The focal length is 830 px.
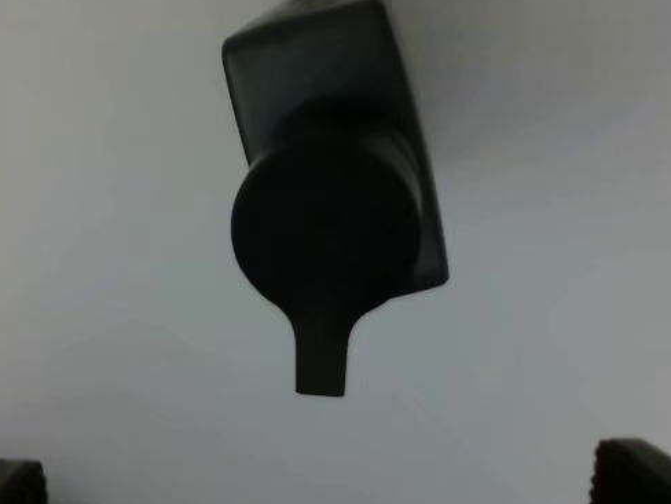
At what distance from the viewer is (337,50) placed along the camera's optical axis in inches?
6.20

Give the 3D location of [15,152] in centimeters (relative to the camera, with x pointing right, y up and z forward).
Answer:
(-10.8, 3.4, 28.1)

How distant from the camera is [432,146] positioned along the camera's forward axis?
0.880 feet

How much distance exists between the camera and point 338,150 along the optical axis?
5.17 inches

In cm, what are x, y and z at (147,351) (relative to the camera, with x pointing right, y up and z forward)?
(-7.0, -3.7, 30.7)

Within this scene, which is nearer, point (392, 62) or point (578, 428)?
point (392, 62)

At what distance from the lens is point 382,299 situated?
5.48 inches

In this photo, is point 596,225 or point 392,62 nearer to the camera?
point 392,62

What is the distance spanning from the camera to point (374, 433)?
312 mm

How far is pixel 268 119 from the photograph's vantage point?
0.16 meters

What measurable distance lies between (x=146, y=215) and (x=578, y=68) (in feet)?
0.48

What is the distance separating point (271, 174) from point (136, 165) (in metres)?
0.16

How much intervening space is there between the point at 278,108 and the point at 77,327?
0.17m

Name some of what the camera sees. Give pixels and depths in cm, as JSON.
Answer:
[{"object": "bottle", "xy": [337, 208], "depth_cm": 13.3}]

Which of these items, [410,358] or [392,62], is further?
[410,358]

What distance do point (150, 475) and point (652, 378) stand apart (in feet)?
0.63

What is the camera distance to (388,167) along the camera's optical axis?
0.13m

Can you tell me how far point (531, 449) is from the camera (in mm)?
309
